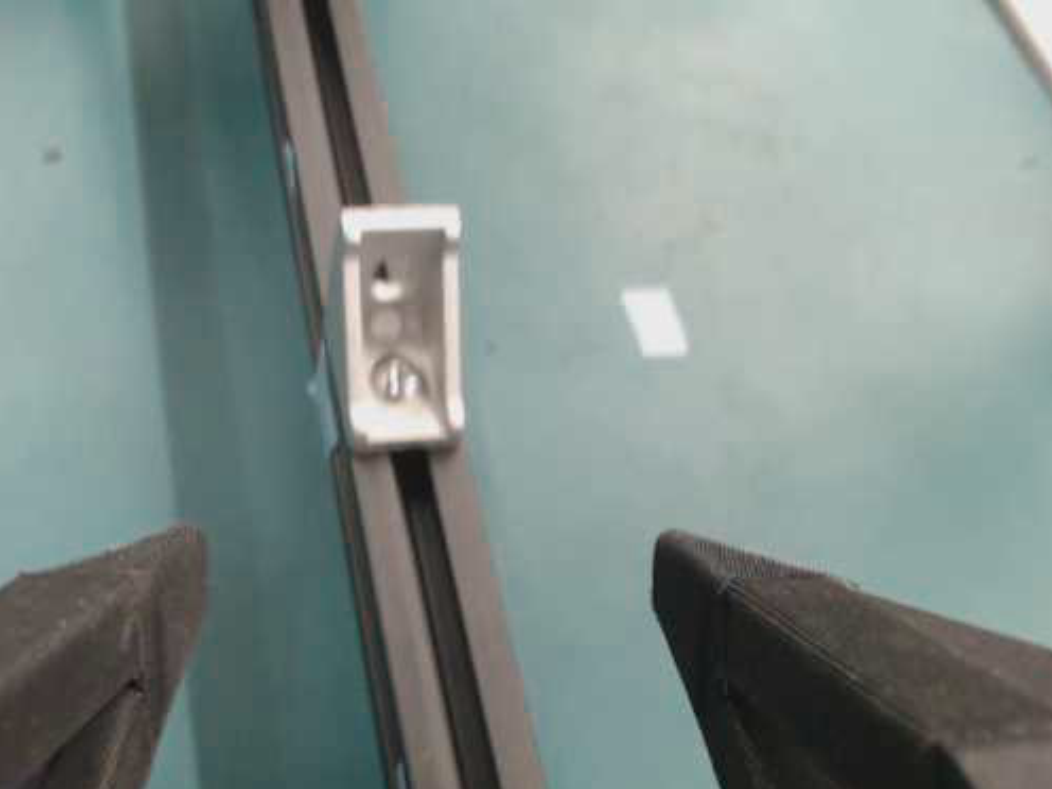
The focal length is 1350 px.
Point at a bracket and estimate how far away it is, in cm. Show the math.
Position in the image: (397, 327)
Opposite edges: (393, 204), (398, 450)
Span in the image = √((398 - 393)² + (450 - 204)²) = 246 px
Physical span ≈ 3.8 cm
Distance = focal length × physical span / span in the image = 1350 × 3.8 / 246 = 20.9 cm
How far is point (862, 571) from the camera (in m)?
0.259
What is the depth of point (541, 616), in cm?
24.5
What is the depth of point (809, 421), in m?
0.279
